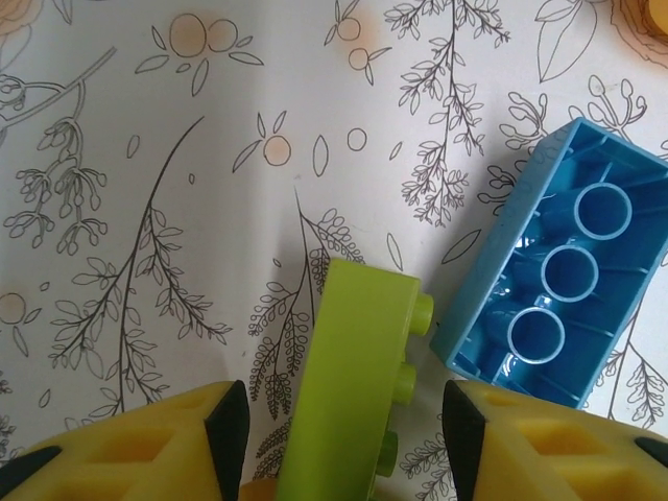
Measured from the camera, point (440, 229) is 11.3 centimeters away.
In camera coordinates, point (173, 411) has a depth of 7.5 centimeters.
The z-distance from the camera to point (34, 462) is 5.9 centimeters.
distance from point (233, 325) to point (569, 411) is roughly 8.3 centimeters
